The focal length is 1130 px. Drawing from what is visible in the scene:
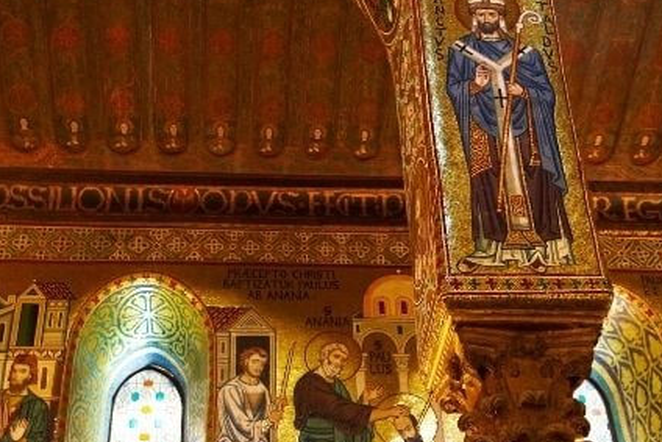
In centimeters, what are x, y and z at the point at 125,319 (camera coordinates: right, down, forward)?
(-168, 81, 924)

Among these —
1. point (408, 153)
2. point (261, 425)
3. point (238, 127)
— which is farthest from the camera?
point (238, 127)

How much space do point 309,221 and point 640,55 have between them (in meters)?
3.16

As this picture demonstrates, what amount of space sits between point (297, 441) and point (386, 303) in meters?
1.43

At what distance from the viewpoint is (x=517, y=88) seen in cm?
629

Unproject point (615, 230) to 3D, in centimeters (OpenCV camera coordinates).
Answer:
(247, 8, 985)

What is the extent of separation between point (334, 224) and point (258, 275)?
0.84m

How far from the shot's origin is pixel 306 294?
914cm

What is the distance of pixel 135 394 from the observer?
910 cm

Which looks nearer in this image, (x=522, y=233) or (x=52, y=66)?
(x=522, y=233)

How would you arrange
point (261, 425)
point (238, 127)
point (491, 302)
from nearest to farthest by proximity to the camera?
1. point (491, 302)
2. point (261, 425)
3. point (238, 127)

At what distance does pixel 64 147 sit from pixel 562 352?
5.78m

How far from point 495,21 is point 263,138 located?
373 centimetres

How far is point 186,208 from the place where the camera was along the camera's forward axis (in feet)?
31.4

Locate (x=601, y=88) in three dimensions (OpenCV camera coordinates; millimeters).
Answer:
(2369, -1161, 9945)

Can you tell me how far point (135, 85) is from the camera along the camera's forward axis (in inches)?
377

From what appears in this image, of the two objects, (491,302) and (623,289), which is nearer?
(491,302)

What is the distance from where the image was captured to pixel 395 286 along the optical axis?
9239mm

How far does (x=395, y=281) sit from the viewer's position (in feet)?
30.4

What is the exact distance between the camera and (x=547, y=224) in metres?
5.78

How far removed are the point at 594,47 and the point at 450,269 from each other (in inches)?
187

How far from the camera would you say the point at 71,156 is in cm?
986

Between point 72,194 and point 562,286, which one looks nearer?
point 562,286
